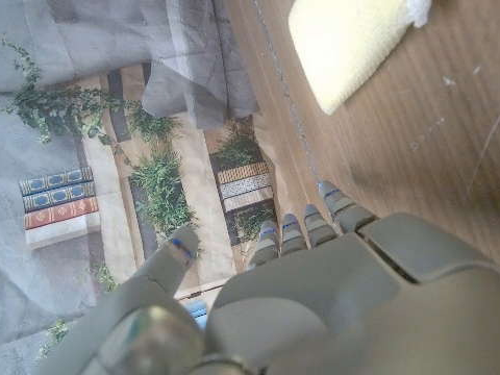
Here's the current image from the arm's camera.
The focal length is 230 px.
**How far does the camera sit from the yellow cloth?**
~5.2 inches

